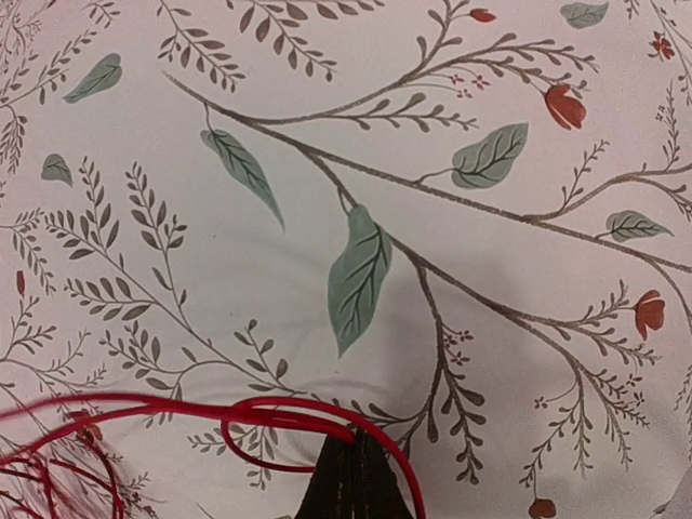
As far as I can tell, pixel (536, 249) is 3.8 in from the camera.
As far as I can tell, pixel (305, 96) is 4.1 in from the camera.
Pixel (480, 360) sits 3.8 in from the camera.
Pixel (237, 458) sits 3.9 in from the camera.
The camera's distance to pixel (97, 187) comes out to 4.2 in.
From where the picture was taken, pixel (241, 370) is about 4.0 in away.
The vector from pixel (480, 360) to pixel (353, 100) has a length of 3.3 in.
The camera's distance to pixel (353, 100) comes out to 4.1 in.
